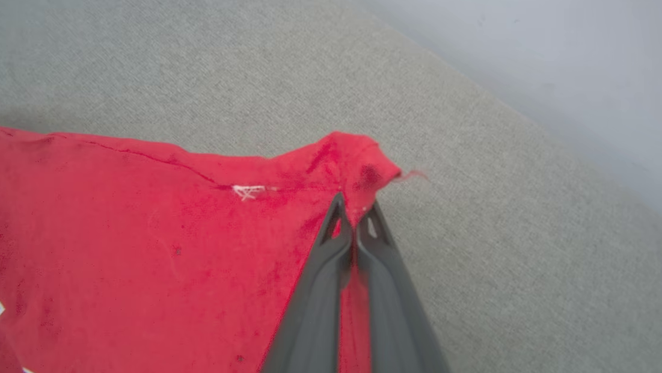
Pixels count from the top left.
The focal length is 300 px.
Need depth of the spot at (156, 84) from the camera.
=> Roughly 26.1 centimetres
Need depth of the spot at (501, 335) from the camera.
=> Roughly 19.2 centimetres
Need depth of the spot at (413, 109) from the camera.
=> Roughly 26.3 centimetres
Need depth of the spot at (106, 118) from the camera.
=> Roughly 24.8 centimetres
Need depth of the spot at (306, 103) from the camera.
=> Roughly 25.8 centimetres
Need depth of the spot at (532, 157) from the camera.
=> Roughly 25.2 centimetres
